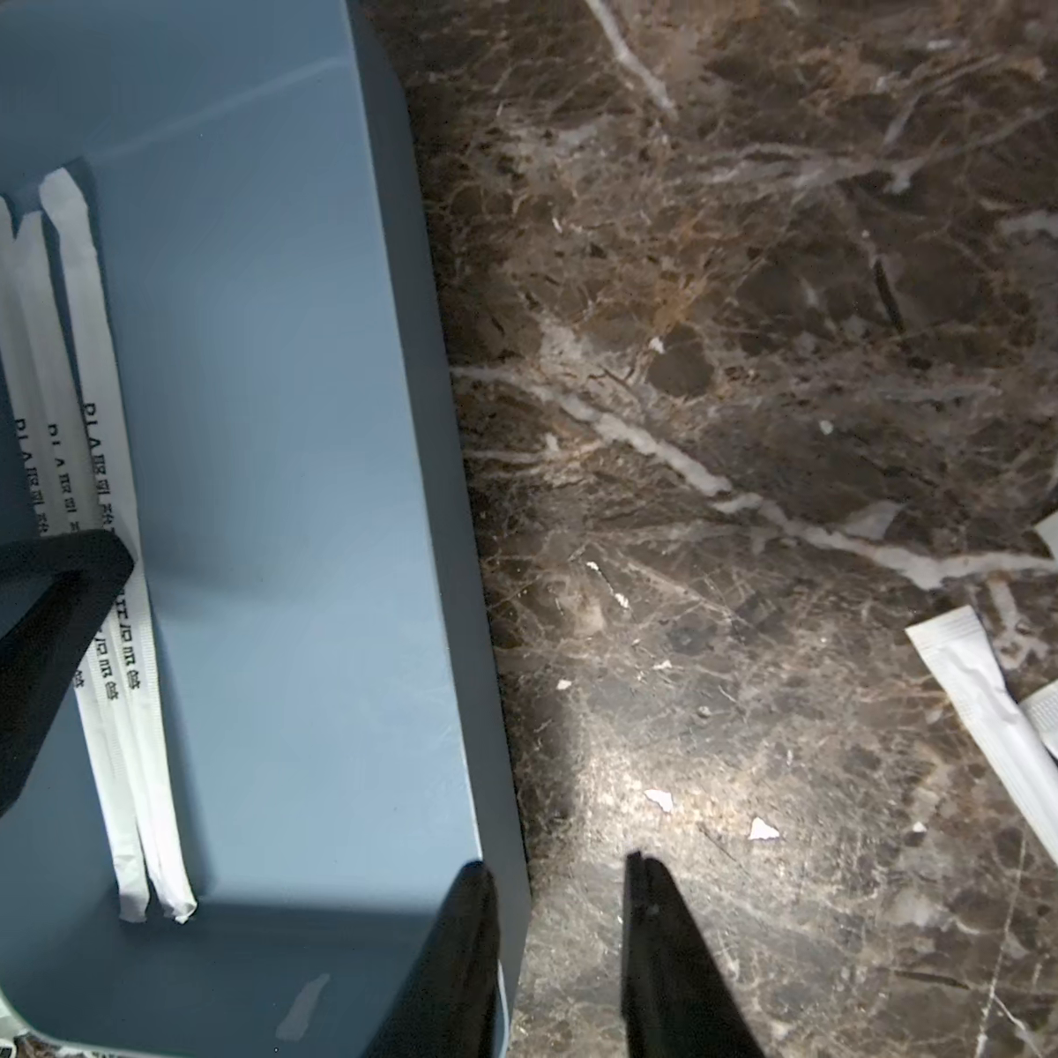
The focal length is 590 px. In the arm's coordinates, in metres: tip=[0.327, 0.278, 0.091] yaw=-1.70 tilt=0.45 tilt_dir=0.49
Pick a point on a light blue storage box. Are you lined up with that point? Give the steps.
Light blue storage box: at (224, 122)
Spot straight below the gripper: (631, 706)
Error right in the image ≈ -0.122 m
Error up in the image ≈ 0.157 m
Image right, in the arm's axes = (cos(yaw), sin(yaw)) = (cos(-1.70), sin(-1.70)) = (-0.129, -0.992)
Image up, in the arm's axes = (-sin(yaw), cos(yaw)) = (0.992, -0.129)
Move = error right × image right + error up × image up = -0.122 × (-0.129, -0.992) + 0.157 × (0.992, -0.129) = (0.171, 0.101) m
Goal = tip + move = (0.327, 0.278) + (0.171, 0.101) = (0.498, 0.379) m
Length of the move = √(0.171² + 0.101²) = 0.199 m
Lined up (within 0.02 m)? 0.199 ≥ 0.02, so no
